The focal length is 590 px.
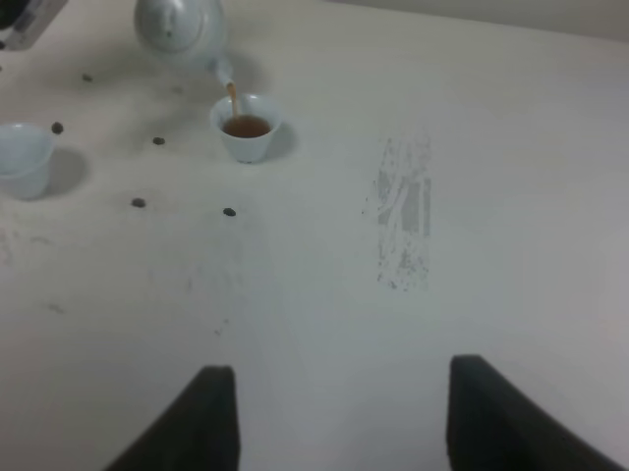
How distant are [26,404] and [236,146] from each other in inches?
9.05

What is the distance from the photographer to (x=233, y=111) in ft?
1.568

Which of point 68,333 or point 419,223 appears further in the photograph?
point 419,223

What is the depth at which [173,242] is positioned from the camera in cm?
43.1

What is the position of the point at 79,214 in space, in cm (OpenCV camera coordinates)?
(-17.4, -1.9, 44.6)

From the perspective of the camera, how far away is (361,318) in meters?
0.395

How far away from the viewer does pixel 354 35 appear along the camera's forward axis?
0.613 m

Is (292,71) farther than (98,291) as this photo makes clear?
Yes

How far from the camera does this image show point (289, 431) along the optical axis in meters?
0.345

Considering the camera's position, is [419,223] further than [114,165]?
No

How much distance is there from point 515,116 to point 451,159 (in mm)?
88

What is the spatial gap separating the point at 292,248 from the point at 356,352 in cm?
9.4

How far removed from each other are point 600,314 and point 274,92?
33.0 cm

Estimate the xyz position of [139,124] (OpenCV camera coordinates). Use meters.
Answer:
(-0.149, -0.100, 0.513)

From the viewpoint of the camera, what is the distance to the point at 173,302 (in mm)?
399

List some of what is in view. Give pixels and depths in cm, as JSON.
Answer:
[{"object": "teapot", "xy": [178, 29], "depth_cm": 43.6}]

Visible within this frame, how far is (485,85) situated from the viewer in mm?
563

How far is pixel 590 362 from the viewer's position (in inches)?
14.92
